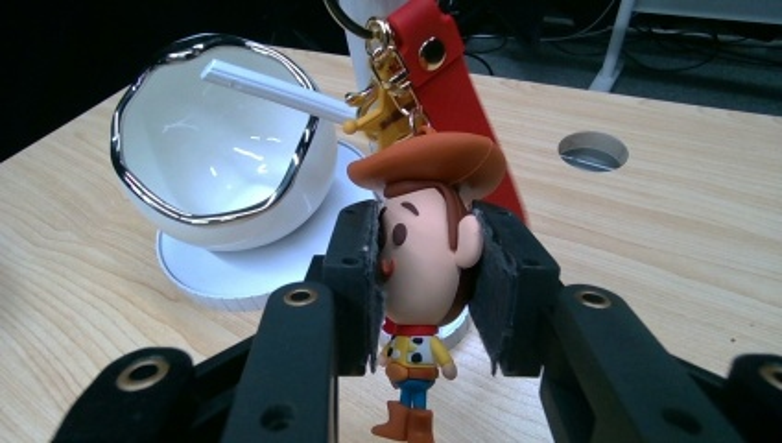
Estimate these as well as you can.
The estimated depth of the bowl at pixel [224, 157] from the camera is 29 cm.
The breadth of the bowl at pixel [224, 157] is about 13 cm.
